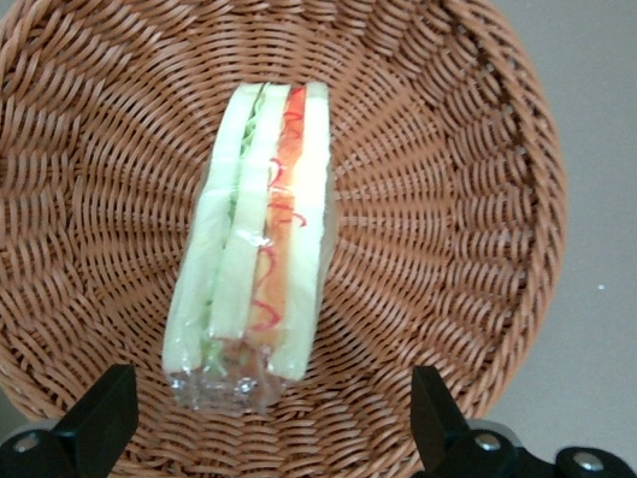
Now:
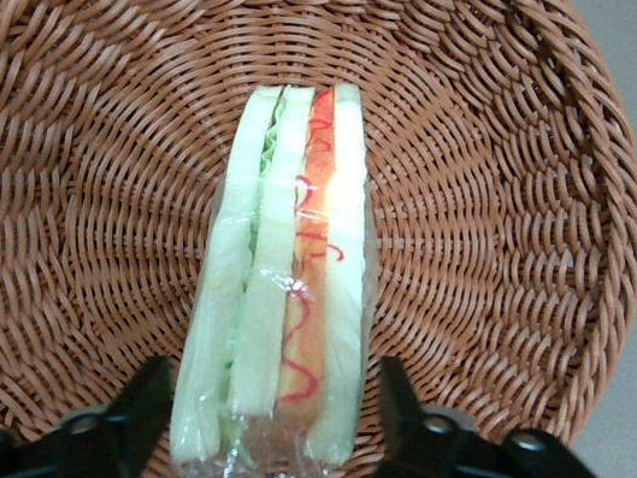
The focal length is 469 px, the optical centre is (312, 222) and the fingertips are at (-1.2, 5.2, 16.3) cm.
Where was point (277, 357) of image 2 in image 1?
[247, 296]
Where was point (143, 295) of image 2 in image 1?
[140, 264]
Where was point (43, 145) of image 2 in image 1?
[55, 131]
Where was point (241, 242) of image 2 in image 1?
[222, 209]
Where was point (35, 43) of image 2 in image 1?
[50, 44]
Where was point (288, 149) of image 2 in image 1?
[264, 137]
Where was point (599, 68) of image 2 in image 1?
[528, 72]
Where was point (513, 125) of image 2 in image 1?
[462, 120]
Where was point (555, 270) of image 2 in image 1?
[496, 245]
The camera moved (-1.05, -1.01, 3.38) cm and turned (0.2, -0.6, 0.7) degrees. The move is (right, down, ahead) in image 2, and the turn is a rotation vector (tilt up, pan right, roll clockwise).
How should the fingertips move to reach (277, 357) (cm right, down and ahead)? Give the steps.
Match in image 1: (247, 296)
Lens distortion: small
Without the rotation = (247, 296) rotated by (-0.2, 0.6, -0.7) degrees = (253, 298)
Shift in y = 298 - 357 = -59 px
Pixels from centre = 298 - 222 = 76 px
Depth = (focal length * move down - pixels from centre * move ahead) / shift = (469 * (-1.01) - 76 * 3.38) / (-59) = (-473.69 - 256.88) / (-59) = -730.57 / (-59) = 12.4 cm
Right of the camera = (x - centre x) * depth / focal length = (277 - 312) * 12.4 / 469 = -0.9 cm
Down from the camera = (y - centre y) * depth / focal length = (357 - 222) * 12.4 / 469 = 3.6 cm
Offset = (right, down, depth) - fingertips = (-0.9, 3.6, 12.4) - (-1.2, 5.2, 16.3) = (0.3, -1.6, -3.9) cm
Between the fingers? no
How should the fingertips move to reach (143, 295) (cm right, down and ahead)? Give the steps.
Match in image 1: (140, 264)
Lens distortion: small
Without the rotation = (140, 264) rotated by (-0.2, 0.6, -0.7) degrees = (146, 268)
Shift in y = 268 - 295 = -27 px
Pixels from centre = 268 - 222 = 46 px
Depth = (focal length * move down - pixels from centre * move ahead) / shift = (469 * (-1.01) - 46 * 3.38) / (-27) = (-473.69 - 155.48) / (-27) = -629.17 / (-27) = 23.3 cm
Right of the camera = (x - centre x) * depth / focal length = (143 - 312) * 23.3 / 469 = -8.4 cm
Down from the camera = (y - centre y) * depth / focal length = (295 - 222) * 23.3 / 469 = 3.6 cm
Offset = (right, down, depth) - fingertips = (-8.4, 3.6, 23.3) - (-1.2, 5.2, 16.3) = (-7.2, -1.6, 7.0) cm
Between the fingers? no
